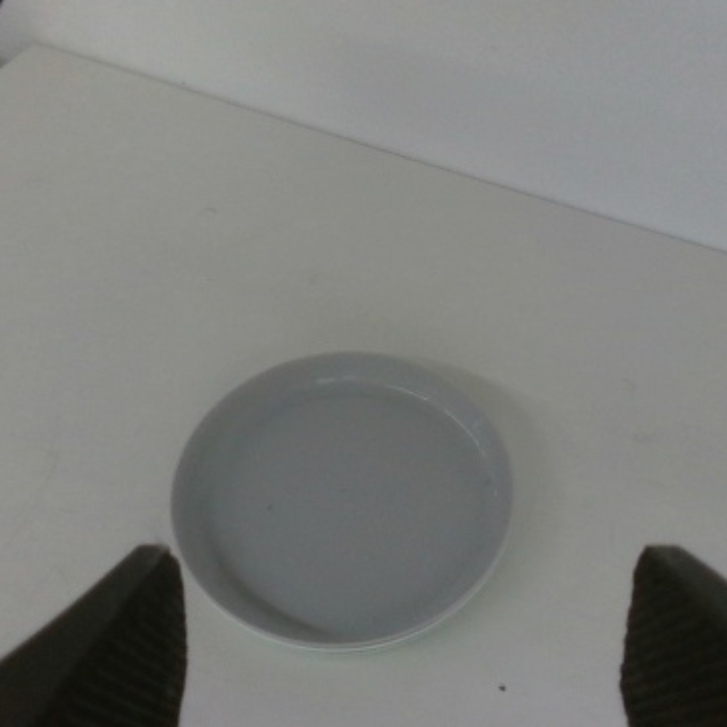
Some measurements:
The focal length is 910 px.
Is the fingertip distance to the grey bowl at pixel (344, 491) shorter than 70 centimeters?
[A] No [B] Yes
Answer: B
